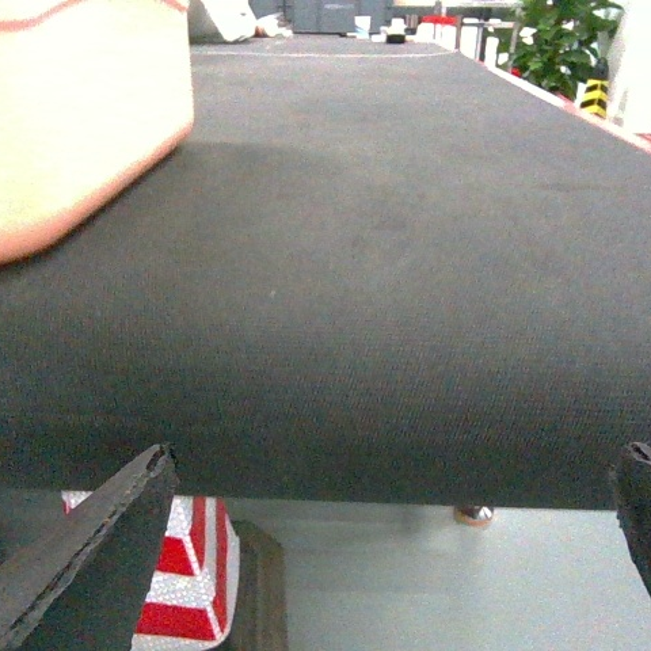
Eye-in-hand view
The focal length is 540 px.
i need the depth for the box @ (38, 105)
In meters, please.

0.226

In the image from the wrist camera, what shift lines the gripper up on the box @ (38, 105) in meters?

0.138 left, 0.042 up

